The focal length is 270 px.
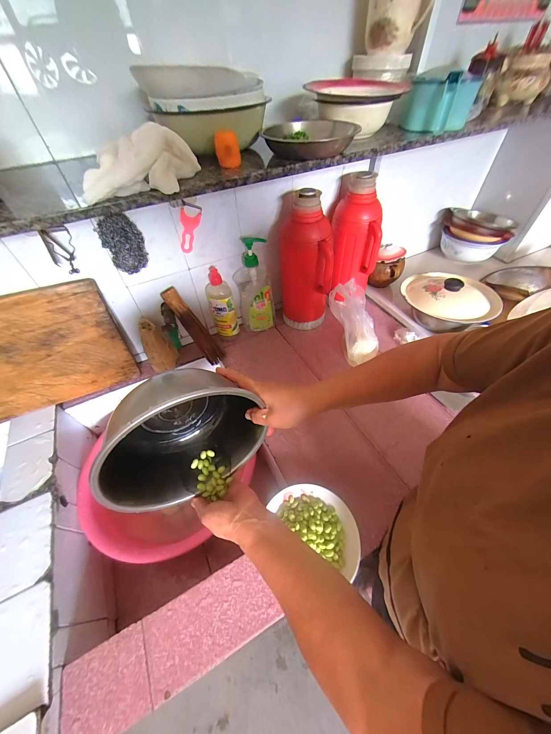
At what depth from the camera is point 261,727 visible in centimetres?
81.4

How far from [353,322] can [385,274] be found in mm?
268

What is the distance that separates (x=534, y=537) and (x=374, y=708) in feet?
0.627

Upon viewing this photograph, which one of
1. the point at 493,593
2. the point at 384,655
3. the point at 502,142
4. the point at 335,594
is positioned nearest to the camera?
the point at 493,593

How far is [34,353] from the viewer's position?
0.582m

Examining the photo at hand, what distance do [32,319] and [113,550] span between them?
492 millimetres

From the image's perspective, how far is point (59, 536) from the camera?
503 millimetres

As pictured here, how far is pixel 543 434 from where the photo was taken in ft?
0.669

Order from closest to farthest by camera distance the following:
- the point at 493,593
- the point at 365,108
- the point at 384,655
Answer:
the point at 493,593 < the point at 384,655 < the point at 365,108

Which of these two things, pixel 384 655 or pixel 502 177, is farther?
pixel 502 177

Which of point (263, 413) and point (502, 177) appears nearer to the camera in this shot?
point (263, 413)

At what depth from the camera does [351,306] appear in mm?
672

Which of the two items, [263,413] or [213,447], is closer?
[263,413]

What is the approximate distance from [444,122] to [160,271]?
65.8cm

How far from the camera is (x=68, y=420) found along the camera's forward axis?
2.330 ft

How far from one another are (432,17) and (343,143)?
0.481m

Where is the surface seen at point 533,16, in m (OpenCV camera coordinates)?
(0.664, -0.901, 0.681)

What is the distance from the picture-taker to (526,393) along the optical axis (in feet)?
0.802

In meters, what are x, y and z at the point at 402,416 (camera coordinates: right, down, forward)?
(0.295, 0.115, 0.617)

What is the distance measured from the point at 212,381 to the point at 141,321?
1.280 feet

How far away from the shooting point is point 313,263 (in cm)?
67.4

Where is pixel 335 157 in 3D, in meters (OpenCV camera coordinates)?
(0.101, -0.354, 0.448)

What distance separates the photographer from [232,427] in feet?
1.535
